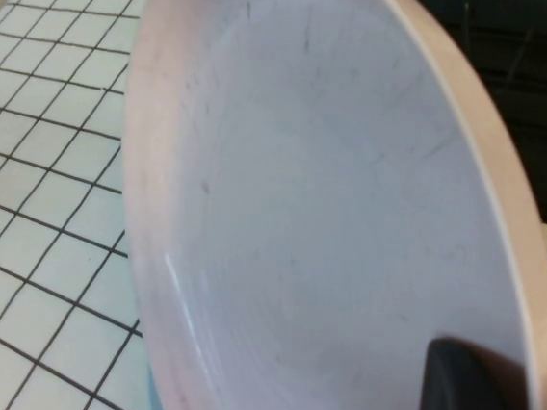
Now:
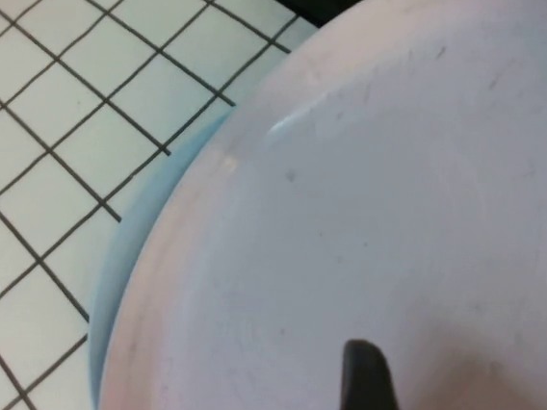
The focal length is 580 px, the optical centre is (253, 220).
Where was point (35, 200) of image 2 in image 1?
[75, 348]
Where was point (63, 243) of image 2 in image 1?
[109, 375]
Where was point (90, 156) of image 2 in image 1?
[111, 297]
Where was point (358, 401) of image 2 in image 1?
on the gripper
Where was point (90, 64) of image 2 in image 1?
[90, 225]
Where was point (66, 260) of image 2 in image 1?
[116, 388]
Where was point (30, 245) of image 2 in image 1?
[81, 387]
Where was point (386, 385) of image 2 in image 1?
on the gripper
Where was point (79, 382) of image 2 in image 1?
out of view
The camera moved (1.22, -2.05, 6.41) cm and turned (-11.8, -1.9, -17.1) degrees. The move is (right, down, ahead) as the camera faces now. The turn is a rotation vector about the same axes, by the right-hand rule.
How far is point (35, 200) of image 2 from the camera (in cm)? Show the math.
In image 1: (75, 348)
Lens distortion: small
Corrected for the turn = (75, 348) rotated by (11.8, 1.9, 17.1) degrees = (87, 174)
Shift in x = 87 − 35 = 52 px
Pixels from centre = 87 − 253 = -166 px
Depth = (focal length × move right − pixels from centre × move ahead) ÷ shift = (580 × 1.22 − (-166) × 6.41) ÷ 52 = (707.6 − (-1064.06)) ÷ 52 = 1771.66 ÷ 52 = 34.1 cm
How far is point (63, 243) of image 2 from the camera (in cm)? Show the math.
In image 1: (109, 375)
Lens distortion: small
Corrected for the turn = (109, 375) rotated by (11.8, 1.9, 17.1) degrees = (112, 209)
Shift in x = 112 − 63 = 49 px
Pixels from centre = 112 − 253 = -141 px
Depth = (focal length × move right − pixels from centre × move ahead) ÷ shift = (580 × 1.22 − (-141) × 6.41) ÷ 49 = (707.6 − (-903.81)) ÷ 49 = 1611.41 ÷ 49 = 32.9 cm
